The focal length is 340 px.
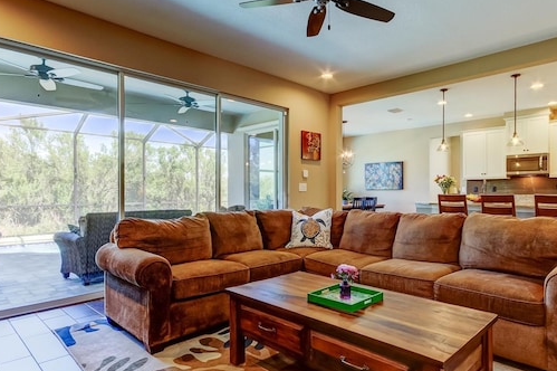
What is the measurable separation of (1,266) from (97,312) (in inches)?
39.6

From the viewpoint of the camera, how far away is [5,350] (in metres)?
2.57

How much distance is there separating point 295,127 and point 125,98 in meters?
2.45

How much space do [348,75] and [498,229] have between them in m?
3.13

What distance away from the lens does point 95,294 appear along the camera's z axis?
3737 mm

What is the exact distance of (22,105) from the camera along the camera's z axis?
351 centimetres

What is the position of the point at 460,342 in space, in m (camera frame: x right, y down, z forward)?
(0.77, 0.66, 1.40)

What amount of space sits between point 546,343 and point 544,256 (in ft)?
2.28

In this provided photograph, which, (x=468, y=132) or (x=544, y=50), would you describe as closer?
(x=544, y=50)

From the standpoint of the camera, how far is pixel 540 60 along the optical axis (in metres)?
3.60

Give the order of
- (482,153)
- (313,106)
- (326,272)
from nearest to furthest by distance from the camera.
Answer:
(326,272) → (313,106) → (482,153)

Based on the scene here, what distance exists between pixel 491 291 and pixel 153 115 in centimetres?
396

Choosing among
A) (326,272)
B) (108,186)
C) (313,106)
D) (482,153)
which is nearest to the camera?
(326,272)

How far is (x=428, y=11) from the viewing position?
3.08 meters

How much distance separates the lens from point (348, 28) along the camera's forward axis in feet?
11.4

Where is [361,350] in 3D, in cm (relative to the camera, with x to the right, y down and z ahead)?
(39, 76, 157)

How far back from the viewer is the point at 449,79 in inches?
173

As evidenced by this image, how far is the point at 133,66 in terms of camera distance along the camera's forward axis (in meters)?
3.78

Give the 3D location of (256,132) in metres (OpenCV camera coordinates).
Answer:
(-0.33, -0.83, 5.36)

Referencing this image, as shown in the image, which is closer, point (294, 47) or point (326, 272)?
point (326, 272)

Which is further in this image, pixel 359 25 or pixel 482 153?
pixel 482 153

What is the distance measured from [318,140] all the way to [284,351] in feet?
13.6

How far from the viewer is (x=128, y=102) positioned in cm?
399
